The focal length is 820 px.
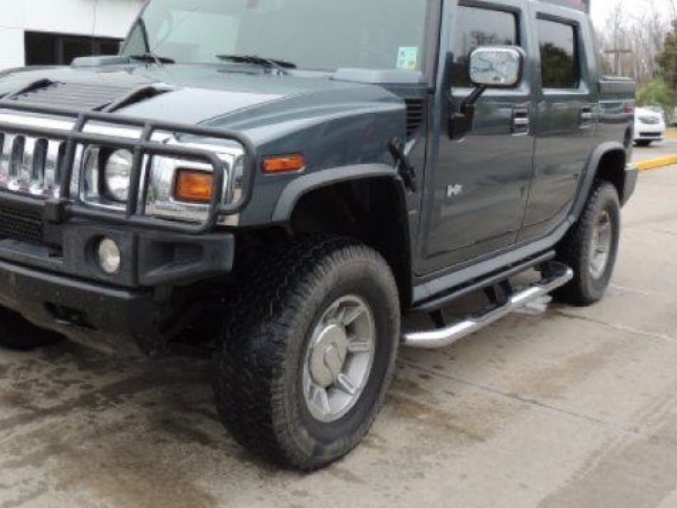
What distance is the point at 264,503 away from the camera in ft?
9.66

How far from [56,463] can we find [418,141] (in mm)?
1928

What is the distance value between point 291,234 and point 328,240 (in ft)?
0.56

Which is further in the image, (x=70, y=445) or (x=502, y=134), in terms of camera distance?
(x=502, y=134)

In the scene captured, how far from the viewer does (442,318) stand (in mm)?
3980

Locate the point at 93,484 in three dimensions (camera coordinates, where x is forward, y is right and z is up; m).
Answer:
(2.95, -0.88, -0.82)

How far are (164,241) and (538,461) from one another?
5.84 feet

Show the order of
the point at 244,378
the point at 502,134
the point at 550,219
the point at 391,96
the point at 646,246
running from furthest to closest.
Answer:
1. the point at 646,246
2. the point at 550,219
3. the point at 502,134
4. the point at 391,96
5. the point at 244,378

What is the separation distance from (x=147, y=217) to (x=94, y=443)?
1152mm

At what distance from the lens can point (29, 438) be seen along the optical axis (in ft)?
10.7

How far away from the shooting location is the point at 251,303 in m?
2.92

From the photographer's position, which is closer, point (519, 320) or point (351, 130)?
point (351, 130)

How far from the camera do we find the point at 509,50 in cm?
339

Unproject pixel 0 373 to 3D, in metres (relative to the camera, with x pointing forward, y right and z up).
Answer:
(3.90, -1.63, -0.58)

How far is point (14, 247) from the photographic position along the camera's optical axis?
114 inches

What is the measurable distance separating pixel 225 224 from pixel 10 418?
1.52 meters

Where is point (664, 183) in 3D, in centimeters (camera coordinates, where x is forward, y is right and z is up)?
(1394, 530, 118)

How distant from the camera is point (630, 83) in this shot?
6052mm

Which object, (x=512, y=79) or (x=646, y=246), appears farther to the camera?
(x=646, y=246)

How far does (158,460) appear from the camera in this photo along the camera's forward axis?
10.4ft

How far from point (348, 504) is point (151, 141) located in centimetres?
144

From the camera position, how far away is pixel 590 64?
5399 millimetres

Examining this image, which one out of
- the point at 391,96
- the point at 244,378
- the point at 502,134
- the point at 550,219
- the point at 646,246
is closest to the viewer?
the point at 244,378
